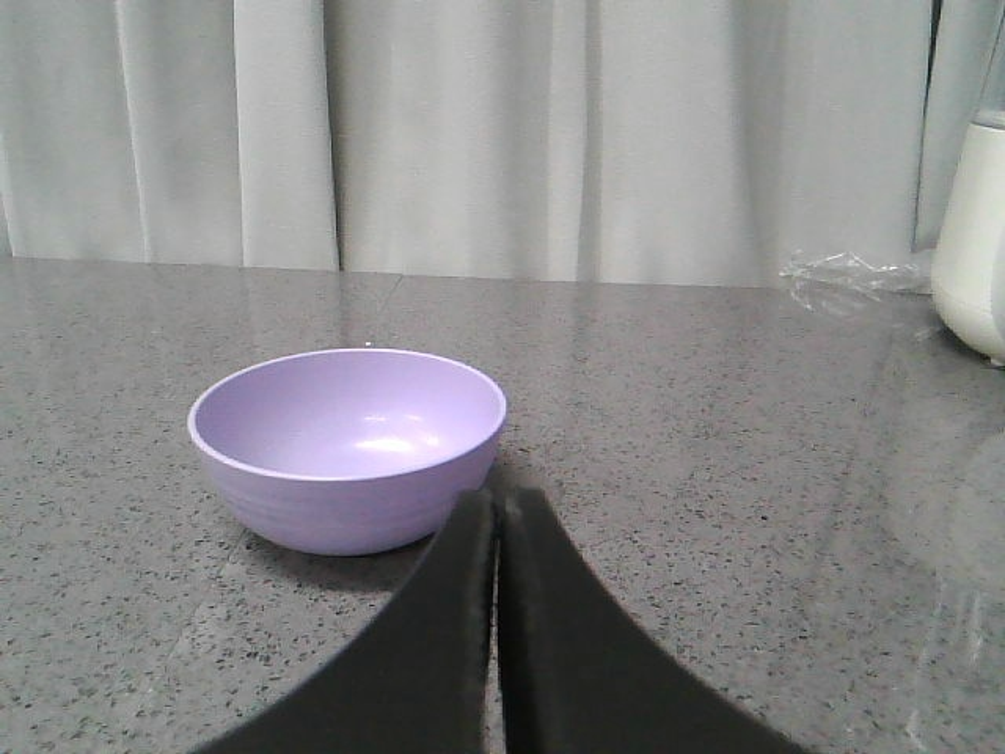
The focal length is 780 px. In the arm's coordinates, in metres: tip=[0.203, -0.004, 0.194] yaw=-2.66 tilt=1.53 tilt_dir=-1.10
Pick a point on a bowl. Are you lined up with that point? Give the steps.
Bowl: at (347, 446)
Spot straight below the gripper: below the picture
Error right in the picture: about -0.064 m
Error up in the picture: about 0.236 m
Picture right, in the arm's axes = (cos(yaw), sin(yaw)) = (cos(-2.66), sin(-2.66)) = (-0.886, -0.463)
Picture up, in the arm's axes = (-sin(yaw), cos(yaw)) = (0.463, -0.886)
Move = error right * picture right + error up * picture up = -0.064 * (-0.886, -0.463) + 0.236 * (0.463, -0.886) = (0.166, -0.179) m
Target = tip + move = (0.203, -0.004) + (0.166, -0.179) = (0.369, -0.183) m
Distance to move = sqrt(0.166^2 + (-0.179)^2) = 0.244 m
Lined up (within 0.02 m)? 0.244 >= 0.02, so no
